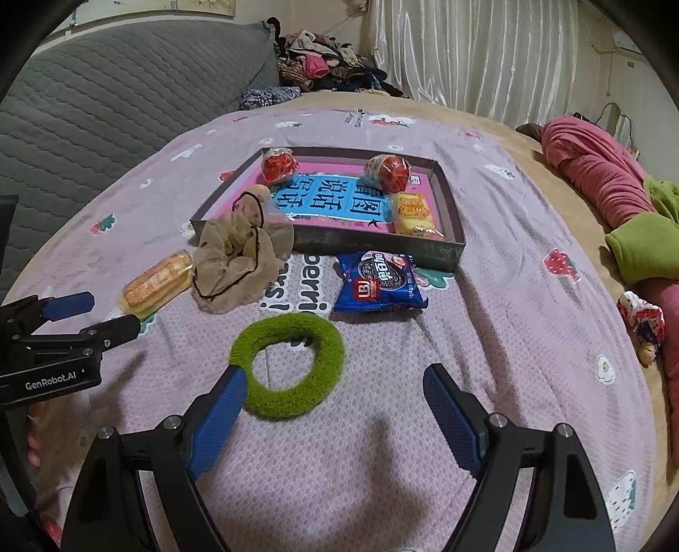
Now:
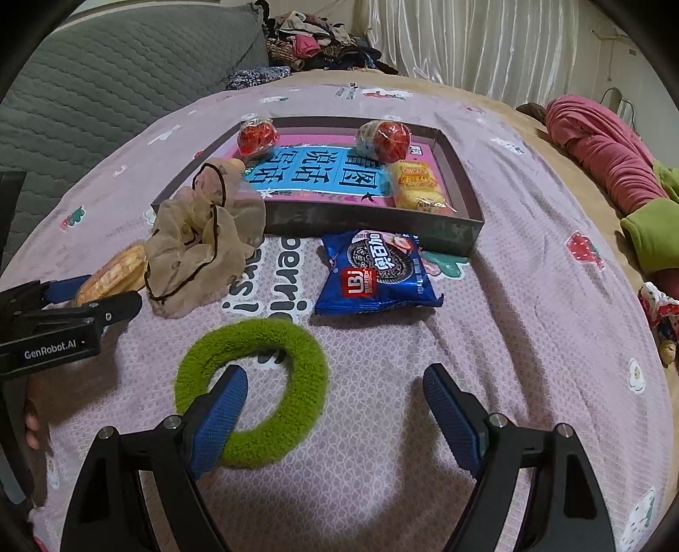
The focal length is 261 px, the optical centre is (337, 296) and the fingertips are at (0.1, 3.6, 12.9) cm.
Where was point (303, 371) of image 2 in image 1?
[328, 347]
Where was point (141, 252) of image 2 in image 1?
[188, 260]
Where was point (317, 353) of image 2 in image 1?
[338, 336]
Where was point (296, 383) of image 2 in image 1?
[323, 355]
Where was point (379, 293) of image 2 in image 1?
[381, 297]
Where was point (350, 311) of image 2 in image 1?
[360, 309]
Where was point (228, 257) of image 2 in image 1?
[266, 268]
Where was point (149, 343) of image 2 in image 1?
[197, 332]
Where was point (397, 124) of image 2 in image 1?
[399, 159]
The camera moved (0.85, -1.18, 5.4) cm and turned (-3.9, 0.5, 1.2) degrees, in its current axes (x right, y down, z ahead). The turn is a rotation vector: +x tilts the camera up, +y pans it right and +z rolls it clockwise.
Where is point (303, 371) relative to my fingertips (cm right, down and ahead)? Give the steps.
In image 1: (328, 347)
Lens distortion: small
Without the rotation = (328, 347) rotated by (3.9, -0.5, -1.2) degrees = (327, 329)
Parallax in y = 329 − 371 = -42 px
Pixels from centre = 329 − 296 = 33 px
Depth = (focal length × move down − pixels from centre × move ahead) ÷ parallax = (261 × (-1.18) − 33 × 5.4) ÷ (-42) = (-307.98 − 178.2) ÷ (-42) = -486.18 ÷ (-42) = 11.6 cm
Right of the camera = (x − centre x) × depth ÷ focal length = (303 − 337) × 11.6 ÷ 261 = -1.5 cm
Down from the camera = (y − centre y) × depth ÷ focal length = (371 − 296) × 11.6 ÷ 261 = 3.3 cm
From the fingertips = (right, down, depth) − fingertips = (-1.5, 3.3, 11.6) − (0.1, 3.6, 12.9) = (-1.6, -0.3, -1.3) cm
Between the fingers? yes
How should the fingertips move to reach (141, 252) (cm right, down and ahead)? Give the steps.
In image 1: (188, 260)
Lens distortion: too large to triangulate
Depth by eye ≈ 16.2 cm
Right of the camera ≈ -15.5 cm
Down from the camera ≈ -3.5 cm
From the fingertips = (right, down, depth) − fingertips = (-15.5, -3.5, 16.2) − (0.1, 3.6, 12.9) = (-15.6, -7.1, 3.3) cm
Between the fingers? no
